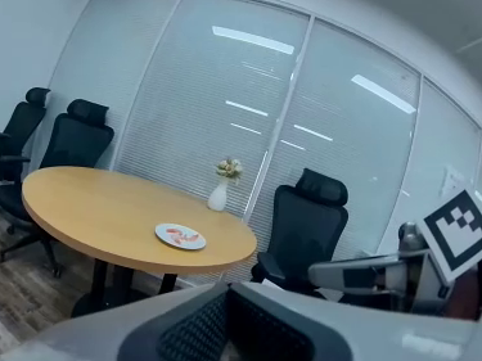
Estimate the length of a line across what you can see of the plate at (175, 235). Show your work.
Actual size ≈ 14.7 cm
Edge pixels: (156, 230), (205, 242)
Size in pixels = √((205 − 156)² + (242 − 230)²) = 50 px
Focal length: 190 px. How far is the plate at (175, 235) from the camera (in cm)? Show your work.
Distance = focal length × actual size ÷ size in pixels = 190 × 14.7 ÷ 50 = 55.9 cm
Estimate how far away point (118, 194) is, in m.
0.750
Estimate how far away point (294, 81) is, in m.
1.207
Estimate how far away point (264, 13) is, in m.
1.203
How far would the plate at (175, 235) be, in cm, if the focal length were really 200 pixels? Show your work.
Distance = focal length × actual size ÷ size in pixels = 200 × 14.7 ÷ 50 = 58.8 cm
